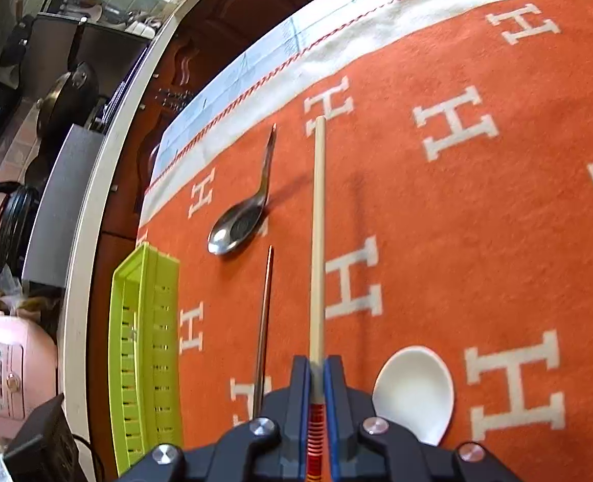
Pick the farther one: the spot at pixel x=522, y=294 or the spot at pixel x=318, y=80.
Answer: It would be the spot at pixel x=318, y=80.
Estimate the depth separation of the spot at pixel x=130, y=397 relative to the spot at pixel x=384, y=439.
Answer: That's about 24.6 centimeters.
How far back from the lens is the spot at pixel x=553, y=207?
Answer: Roughly 11.1 centimeters from the viewpoint.
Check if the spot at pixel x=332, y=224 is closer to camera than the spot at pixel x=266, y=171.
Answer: yes
